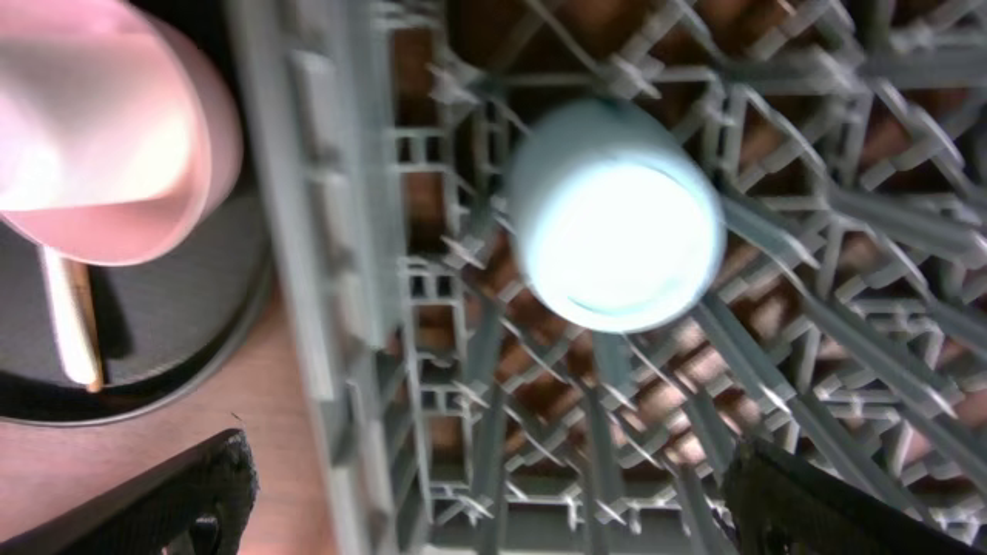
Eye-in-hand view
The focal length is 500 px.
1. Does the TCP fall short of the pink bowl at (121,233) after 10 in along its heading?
no
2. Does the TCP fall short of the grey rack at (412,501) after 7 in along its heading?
no
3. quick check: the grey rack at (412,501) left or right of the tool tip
left
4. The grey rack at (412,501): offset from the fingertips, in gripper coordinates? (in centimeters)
4.5 to the left, 16.8 down, 13.7 forward
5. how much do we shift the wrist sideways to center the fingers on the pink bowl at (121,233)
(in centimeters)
17.3 to the left
